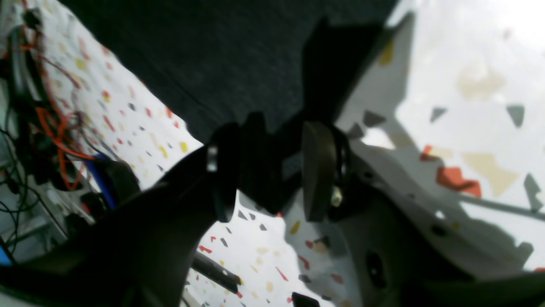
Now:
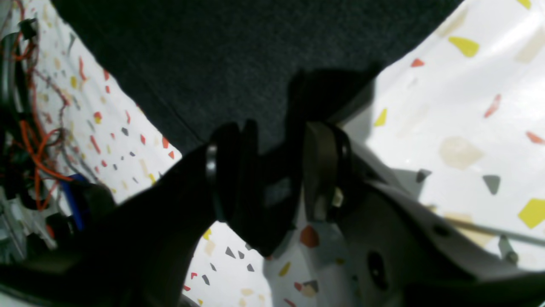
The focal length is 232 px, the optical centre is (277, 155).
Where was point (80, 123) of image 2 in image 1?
[93, 103]
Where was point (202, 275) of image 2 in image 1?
[220, 238]
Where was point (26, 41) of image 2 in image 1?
[30, 30]
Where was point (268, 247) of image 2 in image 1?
[275, 204]
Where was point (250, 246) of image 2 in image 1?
[259, 206]
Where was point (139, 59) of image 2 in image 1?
[132, 27]
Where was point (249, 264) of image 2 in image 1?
[261, 224]
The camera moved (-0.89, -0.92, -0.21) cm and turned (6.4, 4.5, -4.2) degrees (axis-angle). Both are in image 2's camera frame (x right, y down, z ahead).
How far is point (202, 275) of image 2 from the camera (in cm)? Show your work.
Match in image 1: (220, 238)
Lens distortion: small
Corrected for the turn = (220, 238) rotated by (-6.4, -4.5, 4.2) degrees = (190, 266)
Parallax in x = 190 − 202 = -12 px
Pixels from centre = 190 − 277 = -87 px
Depth = (focal length × move right − pixels from centre × move ahead) ÷ parallax = (232 × (-0.89) − (-87) × (-0.21)) ÷ (-12) = (-206.48 − 18.27) ÷ (-12) = -224.75 ÷ (-12) = 18.7 cm
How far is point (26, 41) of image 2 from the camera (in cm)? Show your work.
Match in image 1: (30, 30)
Lens distortion: too large to triangulate
Estimated depth ≈ 24.0 cm
